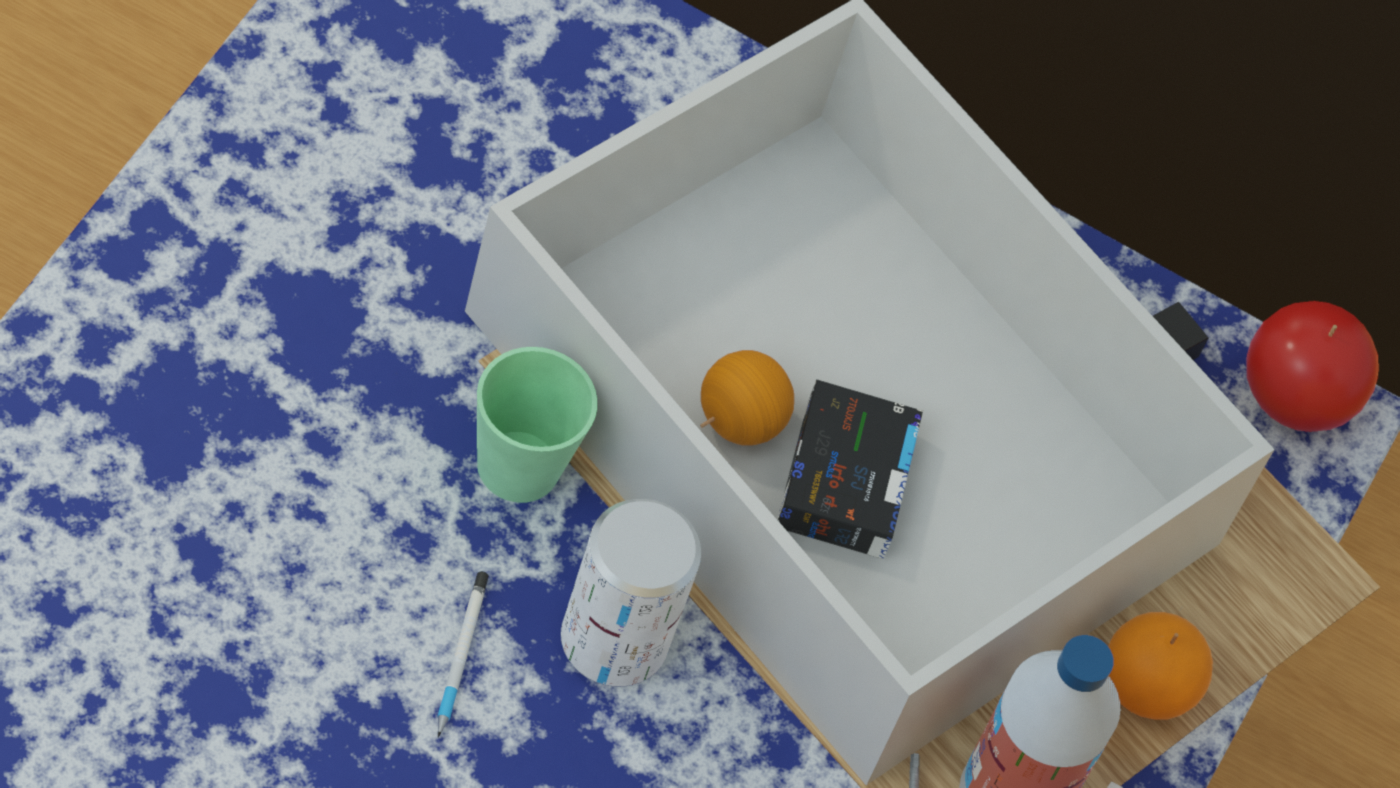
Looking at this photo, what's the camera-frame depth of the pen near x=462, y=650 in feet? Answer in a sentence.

In this image, the depth of the pen near x=462, y=650 is roughly 8.3ft.

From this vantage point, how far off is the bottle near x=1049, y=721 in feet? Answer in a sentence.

Looking through the camera, the bottle near x=1049, y=721 is about 7.9ft away.

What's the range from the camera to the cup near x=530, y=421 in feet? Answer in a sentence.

The image puts the cup near x=530, y=421 at a depth of 8.5ft.

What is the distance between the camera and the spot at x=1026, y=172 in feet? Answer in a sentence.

Looking through the camera, the spot at x=1026, y=172 is about 10.4ft away.

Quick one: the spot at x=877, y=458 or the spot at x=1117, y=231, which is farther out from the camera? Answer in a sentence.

Seen from the camera, of the spot at x=1117, y=231 and the spot at x=877, y=458 the further one is the spot at x=1117, y=231.

